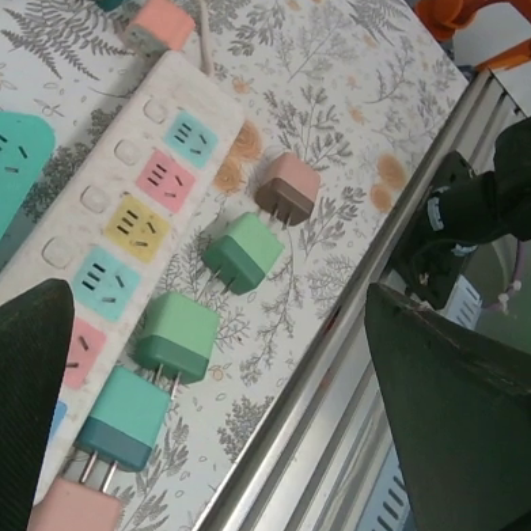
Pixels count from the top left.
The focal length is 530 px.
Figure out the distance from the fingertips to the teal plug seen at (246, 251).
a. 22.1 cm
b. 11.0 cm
a
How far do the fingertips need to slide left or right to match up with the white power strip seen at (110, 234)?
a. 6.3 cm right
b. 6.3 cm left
b
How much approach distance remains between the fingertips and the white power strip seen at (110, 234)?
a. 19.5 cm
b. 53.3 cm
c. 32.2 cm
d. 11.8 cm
d
